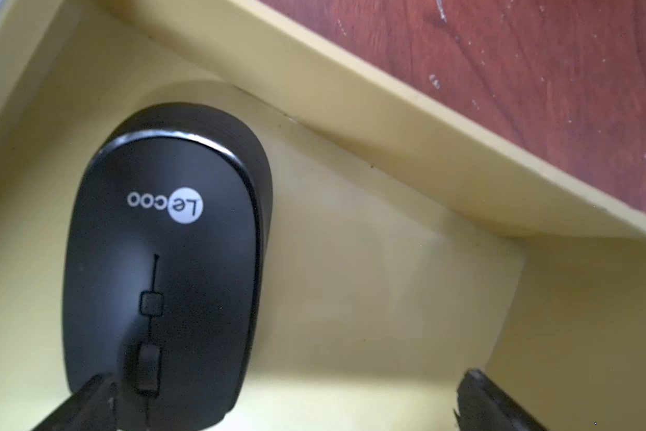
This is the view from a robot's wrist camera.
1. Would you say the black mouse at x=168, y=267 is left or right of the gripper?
left
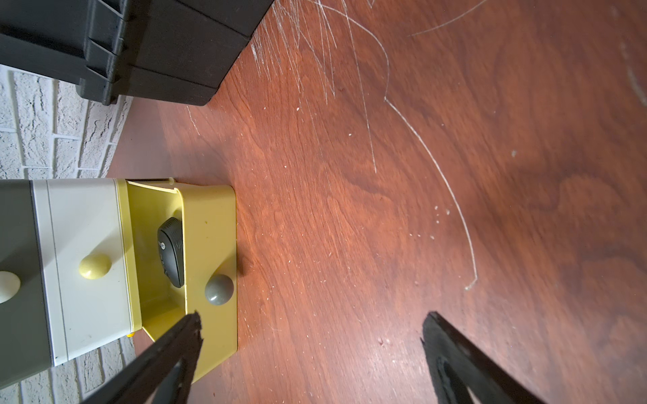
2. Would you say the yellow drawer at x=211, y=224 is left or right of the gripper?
left
